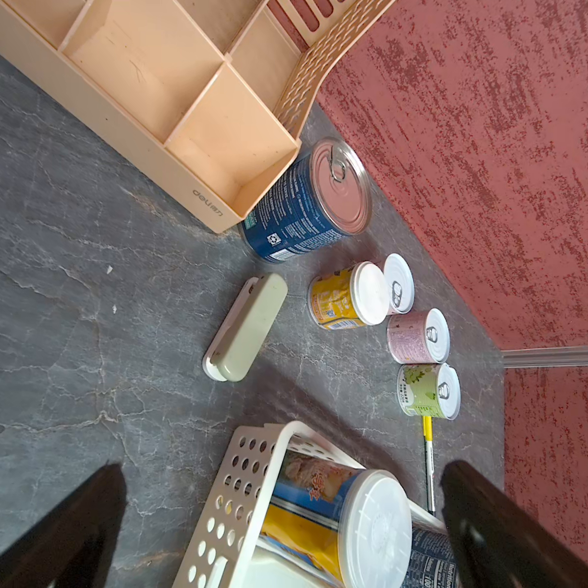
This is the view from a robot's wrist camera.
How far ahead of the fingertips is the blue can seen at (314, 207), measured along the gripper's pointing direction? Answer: Approx. 0.213m.
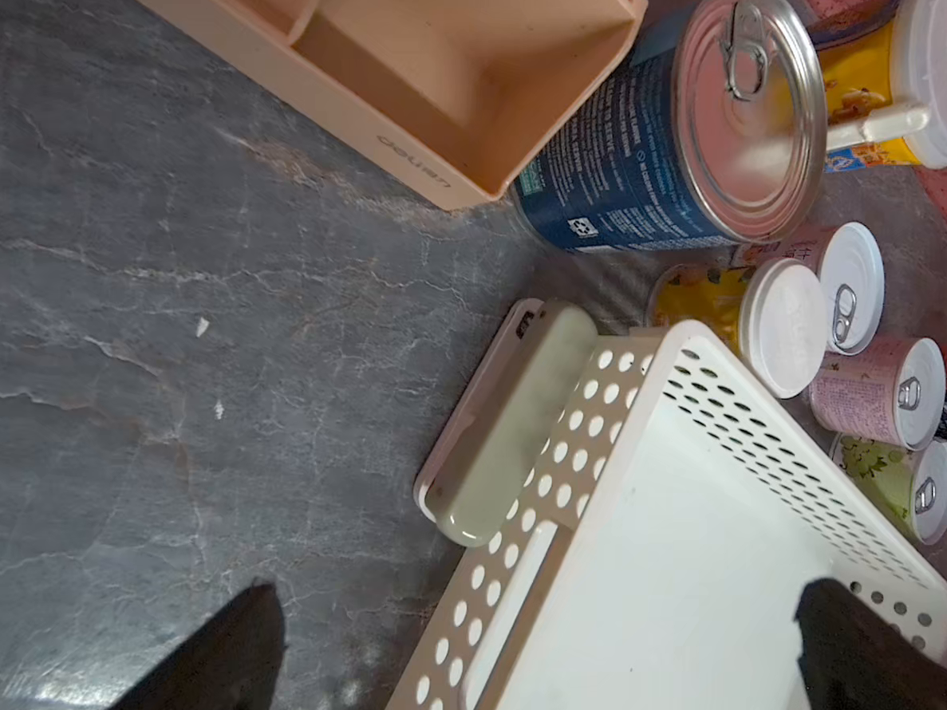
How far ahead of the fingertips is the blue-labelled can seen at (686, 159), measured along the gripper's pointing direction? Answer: Approx. 0.109m.
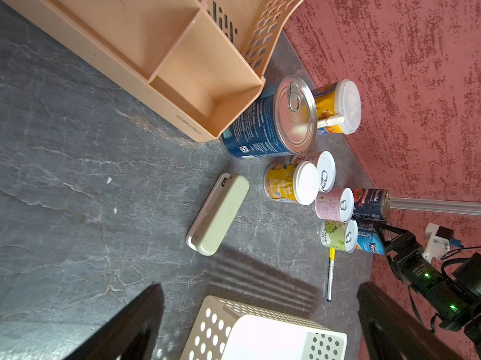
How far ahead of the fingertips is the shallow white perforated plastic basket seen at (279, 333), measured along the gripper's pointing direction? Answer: Approx. 0.159m.
